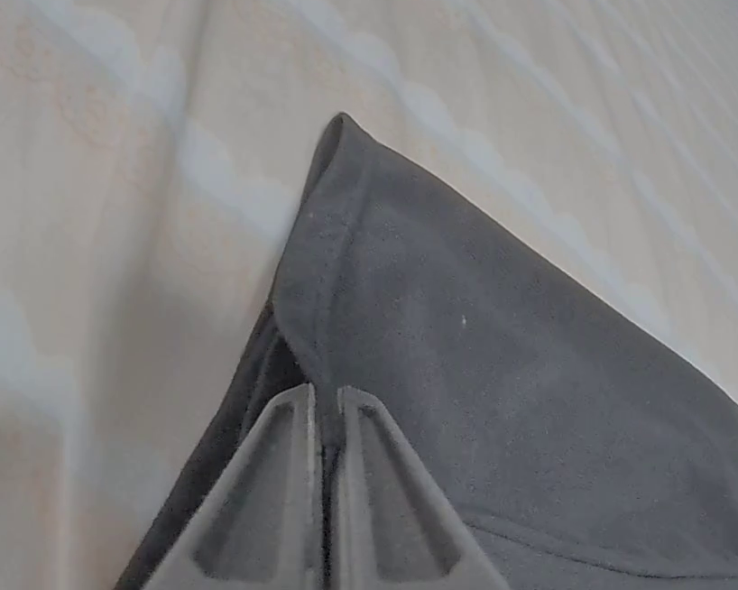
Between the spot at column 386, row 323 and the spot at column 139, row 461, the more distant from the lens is the spot at column 386, row 323.
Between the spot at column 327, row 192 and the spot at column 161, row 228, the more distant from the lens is the spot at column 327, row 192.
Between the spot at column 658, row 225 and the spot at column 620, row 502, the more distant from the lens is the spot at column 658, row 225.
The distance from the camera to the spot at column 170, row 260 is eleven centimetres.
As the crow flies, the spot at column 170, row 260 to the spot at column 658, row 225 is twenty-six centimetres.
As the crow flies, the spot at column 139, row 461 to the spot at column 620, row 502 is eighteen centimetres.
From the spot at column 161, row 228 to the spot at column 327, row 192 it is five centimetres.
